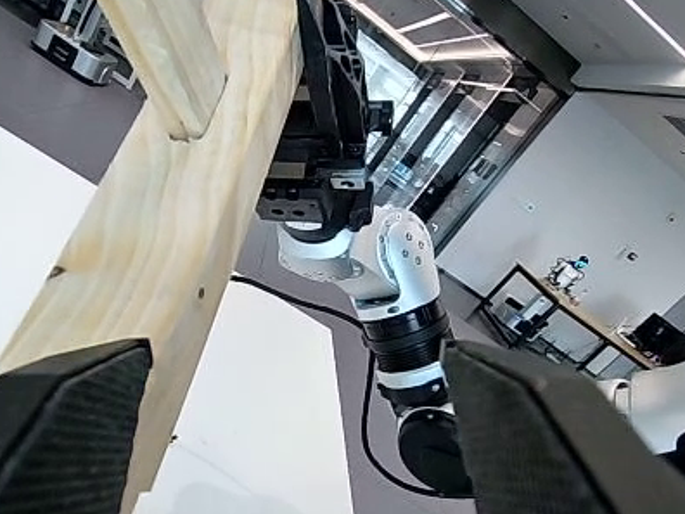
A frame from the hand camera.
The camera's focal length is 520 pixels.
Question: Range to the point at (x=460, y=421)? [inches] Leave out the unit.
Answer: 3.6

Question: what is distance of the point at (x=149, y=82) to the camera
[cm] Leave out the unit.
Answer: 16.4

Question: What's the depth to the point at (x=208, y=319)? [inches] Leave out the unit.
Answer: 5.9

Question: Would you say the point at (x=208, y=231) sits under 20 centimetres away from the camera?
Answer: Yes

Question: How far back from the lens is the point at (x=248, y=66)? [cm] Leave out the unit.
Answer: 20.4

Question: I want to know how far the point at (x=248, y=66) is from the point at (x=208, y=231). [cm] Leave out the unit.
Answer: 8.6

